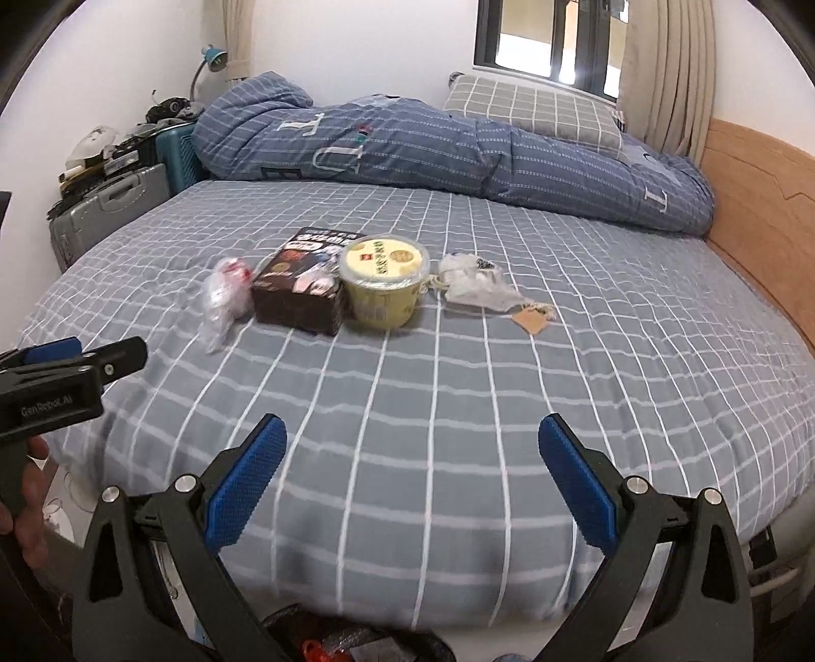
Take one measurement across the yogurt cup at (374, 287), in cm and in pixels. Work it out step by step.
True span ≈ 9.8 cm
Opposite edges: (361, 322), (396, 235)
Span in pixels = √((396 - 361)² + (322 - 235)²) = 94 px
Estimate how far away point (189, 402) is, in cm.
20.6
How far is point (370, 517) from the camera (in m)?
0.164
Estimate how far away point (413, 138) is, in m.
0.702
